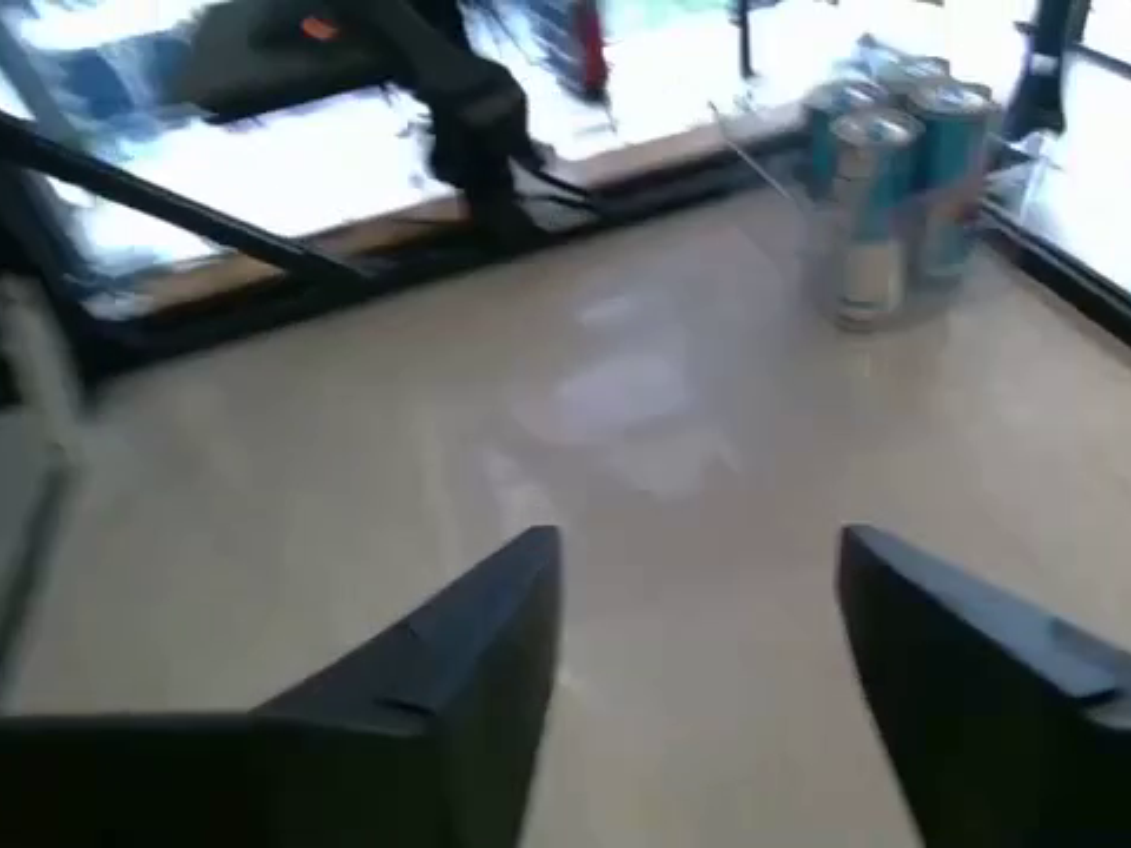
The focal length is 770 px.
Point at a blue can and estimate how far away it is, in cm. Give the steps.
Pixel: (950, 104)
Edges: (953, 81), (953, 279)
Apparent span = 279 − 81 = 198 px
Real span ≈ 13.5 cm
Distance = focal length × real span ÷ apparent span = 770 × 13.5 ÷ 198 = 52.5 cm
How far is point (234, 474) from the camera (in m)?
0.538
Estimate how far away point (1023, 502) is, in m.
0.431
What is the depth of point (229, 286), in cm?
70.2
